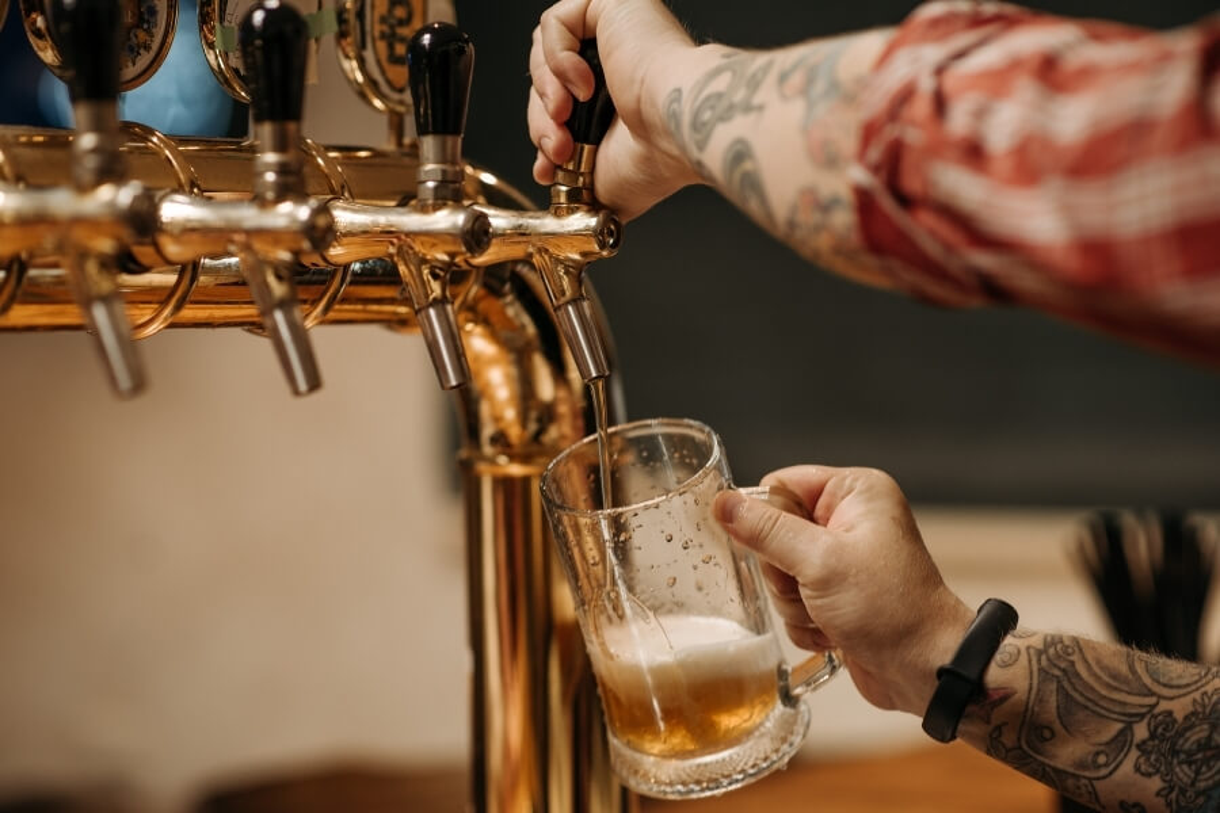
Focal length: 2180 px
Input: What size is the mug handle located at 816,661 along its longest edge? Report lengths in millimeters.
Output: 89 millimeters
Input: Can you measure the mug handle located at 816,661 to the glass beer mug located at 675,611? Report lengths in millimeters.
Output: 78 millimeters
Input: Guess the length of the glass beer mug. Report lengths in millimeters.
Output: 157 millimeters
